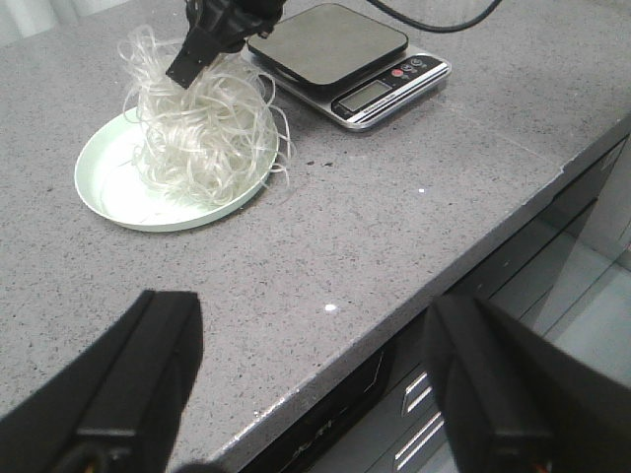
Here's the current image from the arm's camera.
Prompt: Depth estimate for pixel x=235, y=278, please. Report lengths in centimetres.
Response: About 36.4 centimetres

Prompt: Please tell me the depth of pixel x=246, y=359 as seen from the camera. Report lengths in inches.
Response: About 12.6 inches

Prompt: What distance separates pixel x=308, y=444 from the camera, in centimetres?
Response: About 36.6 centimetres

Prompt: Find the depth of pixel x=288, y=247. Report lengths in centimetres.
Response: About 38.1 centimetres

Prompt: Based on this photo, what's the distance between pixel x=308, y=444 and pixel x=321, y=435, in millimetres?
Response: About 15 millimetres

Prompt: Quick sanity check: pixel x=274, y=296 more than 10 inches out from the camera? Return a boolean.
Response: True

